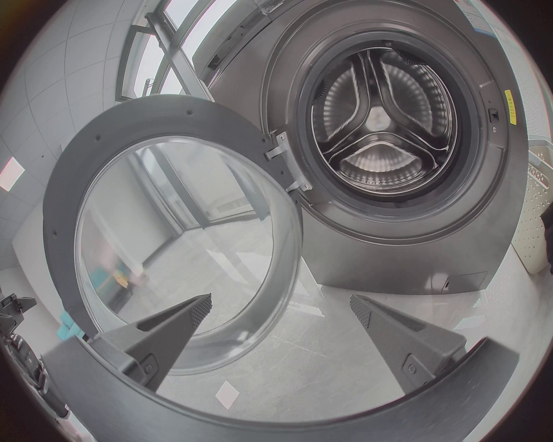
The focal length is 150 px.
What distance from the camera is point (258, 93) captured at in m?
0.224

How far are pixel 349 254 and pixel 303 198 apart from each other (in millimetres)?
184

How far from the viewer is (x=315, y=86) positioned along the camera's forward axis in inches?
7.21

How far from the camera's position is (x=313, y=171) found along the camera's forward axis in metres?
0.267

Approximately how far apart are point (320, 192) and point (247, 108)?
22.5 cm

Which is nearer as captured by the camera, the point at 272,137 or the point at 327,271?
the point at 272,137

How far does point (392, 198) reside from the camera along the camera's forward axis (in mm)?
264

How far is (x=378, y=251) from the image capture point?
0.957ft

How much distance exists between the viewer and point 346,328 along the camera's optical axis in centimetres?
36.9

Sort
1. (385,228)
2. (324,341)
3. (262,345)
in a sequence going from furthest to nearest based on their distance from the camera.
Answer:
(262,345) → (324,341) → (385,228)

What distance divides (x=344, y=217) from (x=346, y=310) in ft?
1.128

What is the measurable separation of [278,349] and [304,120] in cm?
62.8

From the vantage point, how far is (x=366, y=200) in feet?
0.928

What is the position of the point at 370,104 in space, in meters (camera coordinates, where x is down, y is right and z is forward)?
(-0.345, 0.277, 0.328)

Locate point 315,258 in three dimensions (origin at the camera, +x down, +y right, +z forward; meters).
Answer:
(0.113, 0.115, 0.435)

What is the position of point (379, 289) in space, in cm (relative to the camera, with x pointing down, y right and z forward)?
(20.3, 30.5, 36.9)

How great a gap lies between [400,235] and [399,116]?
35.8 centimetres

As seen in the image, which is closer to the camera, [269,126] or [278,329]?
[269,126]

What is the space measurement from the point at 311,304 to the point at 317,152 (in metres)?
0.504

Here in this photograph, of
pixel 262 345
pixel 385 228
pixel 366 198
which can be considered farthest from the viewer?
pixel 262 345

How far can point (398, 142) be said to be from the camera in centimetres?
35.0

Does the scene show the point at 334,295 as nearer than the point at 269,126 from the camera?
No

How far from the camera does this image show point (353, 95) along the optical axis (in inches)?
13.13
